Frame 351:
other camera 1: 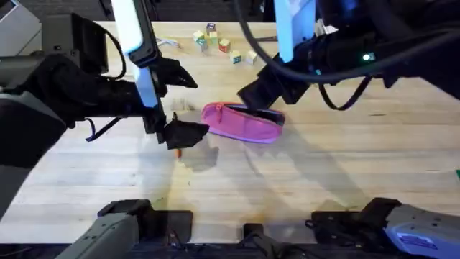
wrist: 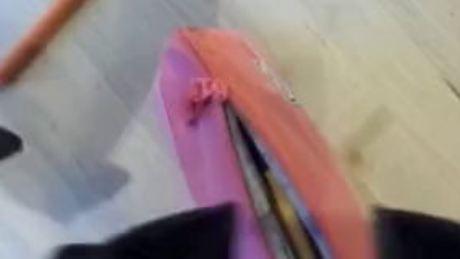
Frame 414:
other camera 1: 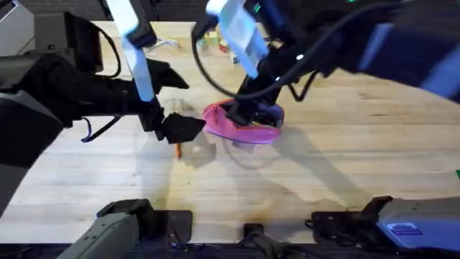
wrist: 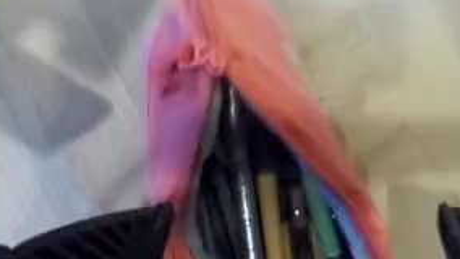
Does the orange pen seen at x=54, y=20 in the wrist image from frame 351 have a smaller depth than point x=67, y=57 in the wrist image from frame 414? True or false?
false
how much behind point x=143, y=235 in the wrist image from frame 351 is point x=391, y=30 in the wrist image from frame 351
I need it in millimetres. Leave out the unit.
243
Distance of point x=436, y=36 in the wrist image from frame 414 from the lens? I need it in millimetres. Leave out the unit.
339
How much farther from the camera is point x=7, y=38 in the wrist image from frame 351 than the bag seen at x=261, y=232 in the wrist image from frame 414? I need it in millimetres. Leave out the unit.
128
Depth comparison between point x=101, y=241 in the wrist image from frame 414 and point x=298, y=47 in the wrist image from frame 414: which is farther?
point x=298, y=47 in the wrist image from frame 414
